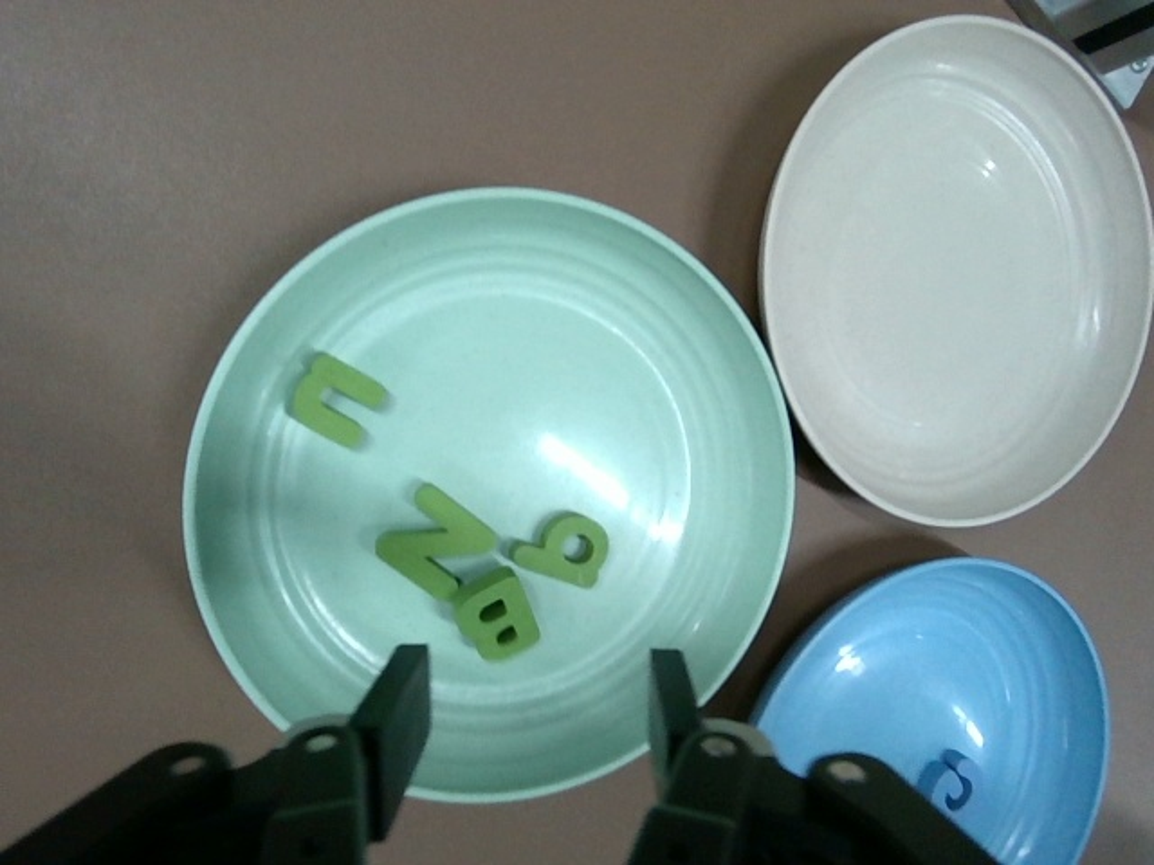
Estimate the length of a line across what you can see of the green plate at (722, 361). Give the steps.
Physical size ≈ 19.8 cm
Edges: (223, 354), (757, 628)
Size in the image = √((757 − 223)² + (628 − 354)²) = 600 px
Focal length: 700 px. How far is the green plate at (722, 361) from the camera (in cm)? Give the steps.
Distance from the camera = focal length × physical size ÷ size in the image = 700 × 19.8 ÷ 600 = 23.1 cm
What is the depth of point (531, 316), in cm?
24.1
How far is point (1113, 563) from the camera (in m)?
0.354
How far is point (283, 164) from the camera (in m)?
0.219
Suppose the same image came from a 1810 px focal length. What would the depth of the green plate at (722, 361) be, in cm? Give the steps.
Distance from the camera = focal length × physical size ÷ size in the image = 1810 × 19.8 ÷ 600 = 59.7 cm
